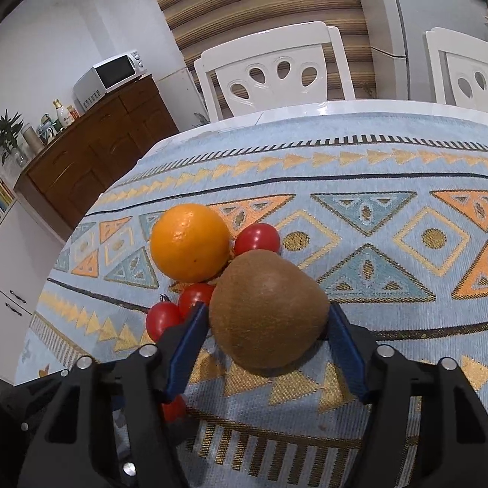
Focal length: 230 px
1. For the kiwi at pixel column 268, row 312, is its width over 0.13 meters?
nope
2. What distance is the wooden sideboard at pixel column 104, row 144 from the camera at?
I'd say 96.7 centimeters.
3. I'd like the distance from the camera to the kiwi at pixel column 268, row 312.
It's about 9.4 centimeters away.
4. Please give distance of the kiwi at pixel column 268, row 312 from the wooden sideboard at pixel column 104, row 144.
Roughly 139.6 centimeters in a straight line.
